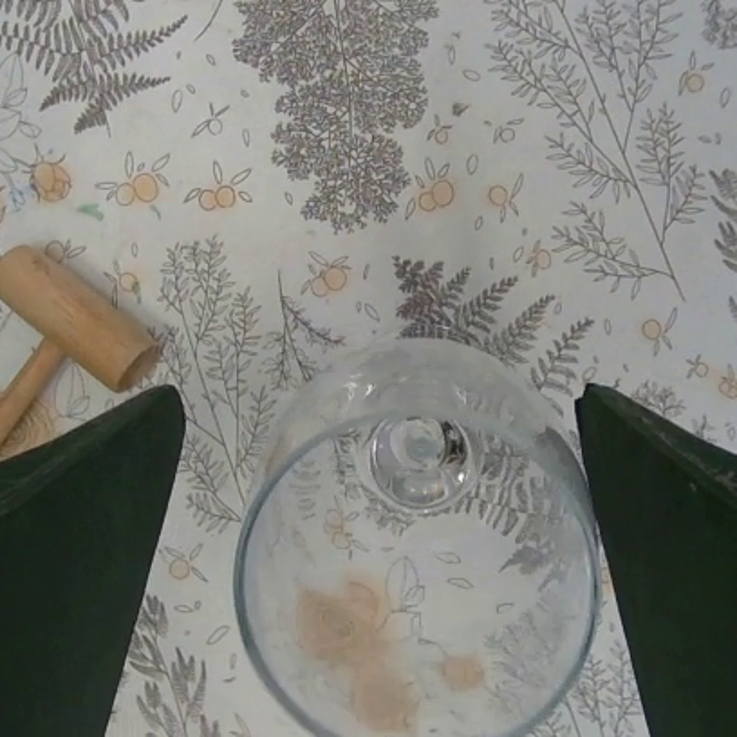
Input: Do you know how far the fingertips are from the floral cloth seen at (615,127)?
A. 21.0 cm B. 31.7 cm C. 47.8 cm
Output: A. 21.0 cm
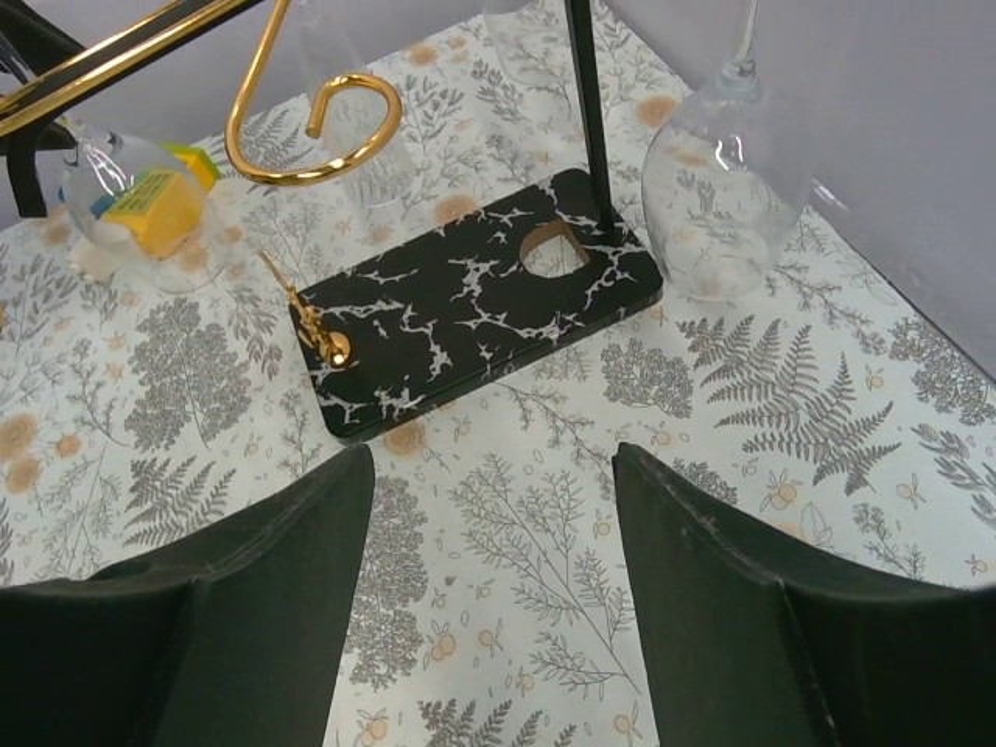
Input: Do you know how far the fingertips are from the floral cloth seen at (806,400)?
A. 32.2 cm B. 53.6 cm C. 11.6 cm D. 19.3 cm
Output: A. 32.2 cm
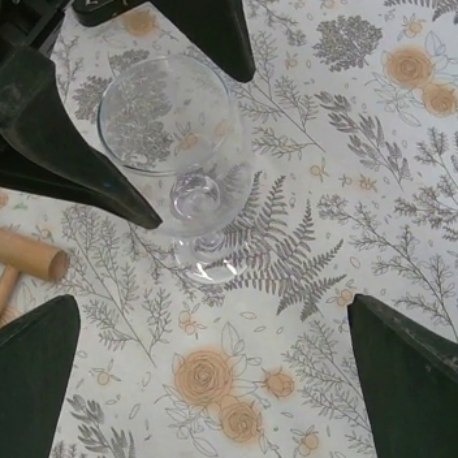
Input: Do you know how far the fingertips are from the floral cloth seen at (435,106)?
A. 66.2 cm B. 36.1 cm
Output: B. 36.1 cm
